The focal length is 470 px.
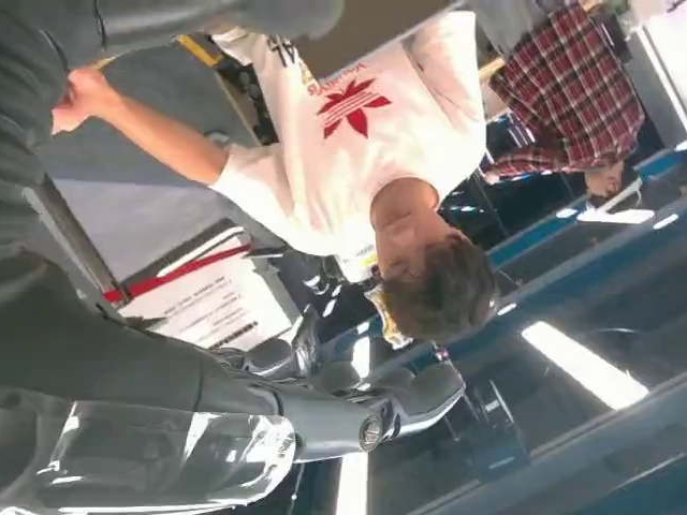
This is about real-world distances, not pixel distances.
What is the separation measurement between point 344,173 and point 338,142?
57 millimetres

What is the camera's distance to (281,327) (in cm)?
854.6

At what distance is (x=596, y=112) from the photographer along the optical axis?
77.32 inches

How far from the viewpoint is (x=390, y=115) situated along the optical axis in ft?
2.718

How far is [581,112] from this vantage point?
197.7 centimetres

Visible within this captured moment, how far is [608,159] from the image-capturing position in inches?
78.40

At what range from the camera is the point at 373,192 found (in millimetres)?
851

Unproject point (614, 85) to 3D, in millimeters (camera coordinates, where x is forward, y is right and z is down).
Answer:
(1945, 1153, -734)

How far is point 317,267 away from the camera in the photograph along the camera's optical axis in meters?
2.231

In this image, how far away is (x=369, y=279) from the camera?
7.314 feet

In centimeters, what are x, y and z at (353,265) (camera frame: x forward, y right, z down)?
(219.7, 4.8, 3.8)

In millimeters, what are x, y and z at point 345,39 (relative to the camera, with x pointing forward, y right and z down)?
(270, 1, -127)

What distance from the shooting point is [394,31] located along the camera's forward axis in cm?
26.6
